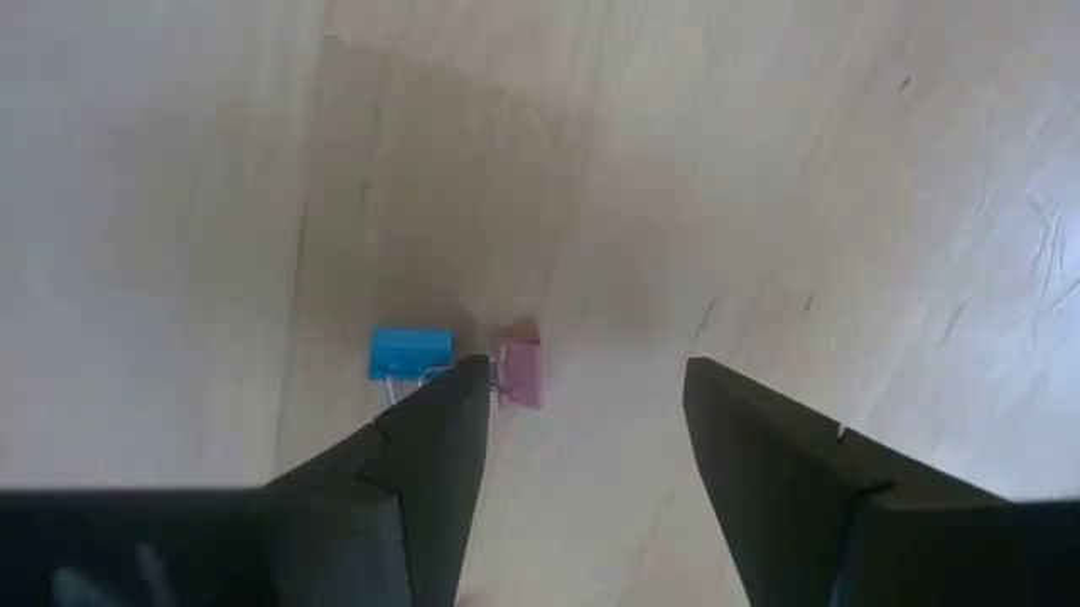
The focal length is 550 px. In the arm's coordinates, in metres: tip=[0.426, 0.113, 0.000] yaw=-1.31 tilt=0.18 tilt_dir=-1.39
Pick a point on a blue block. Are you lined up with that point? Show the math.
Blue block: pixel (410, 351)
Where the gripper would land: (583, 379)
Gap right in the picture ≈ -0.034 m
Gap up in the picture ≈ 0.011 m
Picture right, in the arm's axes = (cos(yaw), sin(yaw)) = (cos(-1.31), sin(-1.31)) = (0.258, -0.966)
Picture up, in the arm's axes = (-sin(yaw), cos(yaw)) = (0.966, 0.258)
Move = gap right * picture right + gap up * picture up = -0.034 * (0.258, -0.966) + 0.011 * (0.966, 0.258) = (0.002, 0.036) m
New position = tip + move = (0.426, 0.113) + (0.002, 0.036) = (0.428, 0.149) m
Distance to move = sqrt(0.002^2 + 0.036^2) = 0.036 m
Lined up (within 0.02 m)? 0.036 >= 0.02, so no
